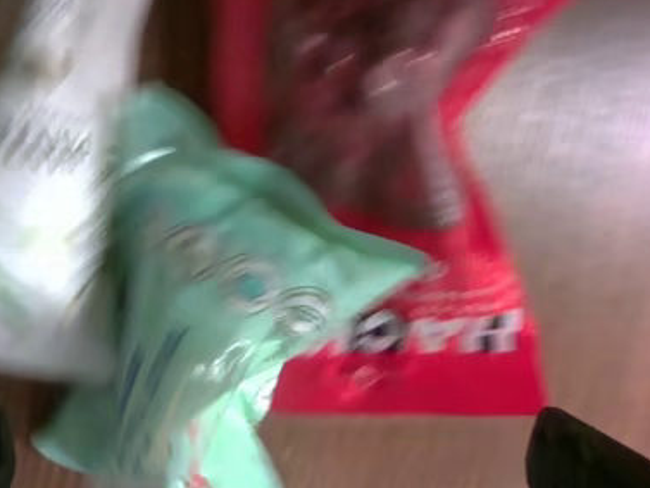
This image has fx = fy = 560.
Euclidean distance to the pale green packet at [250, 275] from fingertips: 51 mm
